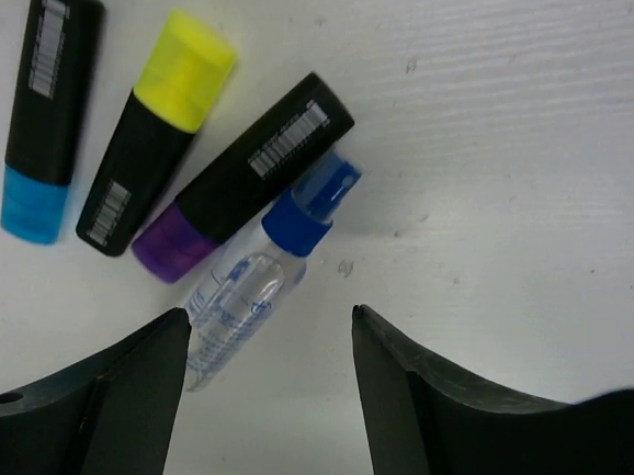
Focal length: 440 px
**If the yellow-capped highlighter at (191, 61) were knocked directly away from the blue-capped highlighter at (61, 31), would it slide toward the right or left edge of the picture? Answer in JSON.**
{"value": "right"}

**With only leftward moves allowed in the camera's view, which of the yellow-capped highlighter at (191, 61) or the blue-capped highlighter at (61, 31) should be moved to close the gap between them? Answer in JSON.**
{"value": "the yellow-capped highlighter"}

